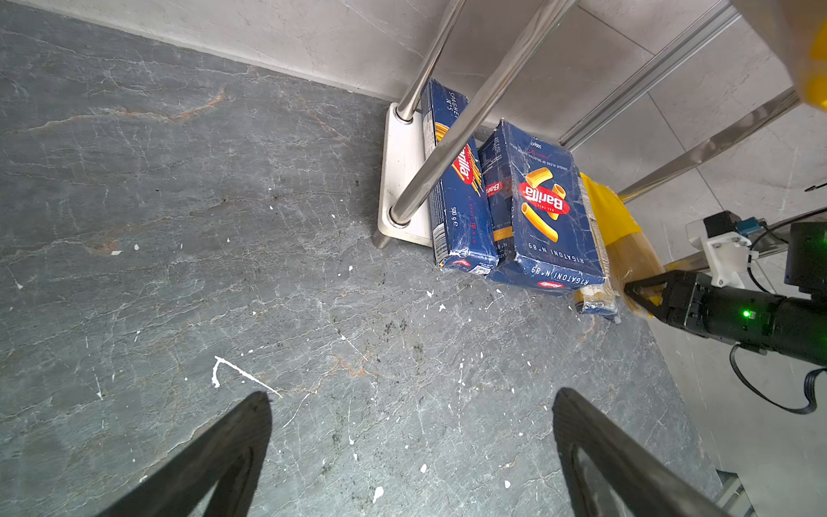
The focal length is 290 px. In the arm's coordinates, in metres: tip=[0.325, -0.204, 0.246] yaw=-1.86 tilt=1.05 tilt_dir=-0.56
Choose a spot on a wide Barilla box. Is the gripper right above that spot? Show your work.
Wide Barilla box: pixel (545, 210)
Where the gripper would land: (307, 422)
Error right in the picture ≈ 0.242 m
Error up in the picture ≈ 0.219 m
Picture right, in the arm's axes = (cos(yaw), sin(yaw)) = (cos(-1.86), sin(-1.86)) = (-0.285, -0.958)
Picture up, in the arm's axes = (-sin(yaw), cos(yaw)) = (0.958, -0.285)
Move = error right * picture right + error up * picture up = 0.242 * (-0.285, -0.958) + 0.219 * (0.958, -0.285) = (0.141, -0.294) m
New position = tip + move = (0.325, -0.204) + (0.141, -0.294) = (0.466, -0.498) m
Length of the move = sqrt(0.141^2 + (-0.294)^2) = 0.326 m
Lined up (within 0.02 m)? 0.326 >= 0.02, so no
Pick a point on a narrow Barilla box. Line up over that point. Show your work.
Narrow Barilla box: pixel (460, 200)
Where the gripper would land: (307, 422)
Error right in the picture ≈ 0.120 m
Error up in the picture ≈ 0.205 m
Picture right, in the arm's axes = (cos(yaw), sin(yaw)) = (cos(-1.86), sin(-1.86)) = (-0.285, -0.958)
Picture up, in the arm's axes = (-sin(yaw), cos(yaw)) = (0.958, -0.285)
Move = error right * picture right + error up * picture up = 0.120 * (-0.285, -0.958) + 0.205 * (0.958, -0.285) = (0.162, -0.173) m
New position = tip + move = (0.325, -0.204) + (0.162, -0.173) = (0.487, -0.377) m
Length of the move = sqrt(0.162^2 + (-0.173)^2) = 0.237 m
Lined up already (within 0.02 m)? 0.237 >= 0.02, so no
